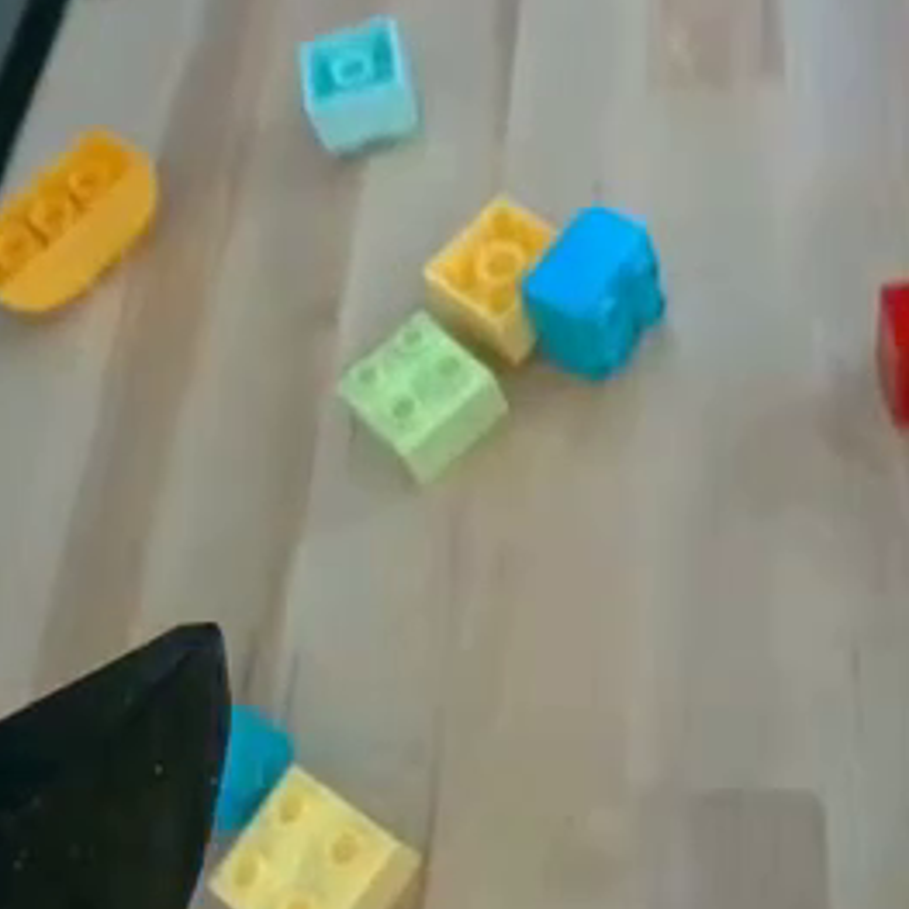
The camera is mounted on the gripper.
**If a marble started at the blue block at pixel (592,295) and rolled straight toward the right edge of the photo, would it cross the photo's centre line?
1) yes
2) no**
2

**If the lime green block at pixel (423,395) tows the blue block at pixel (592,295) behind it, which way is the pair heading in the image, left or right?
1) right
2) left**
2

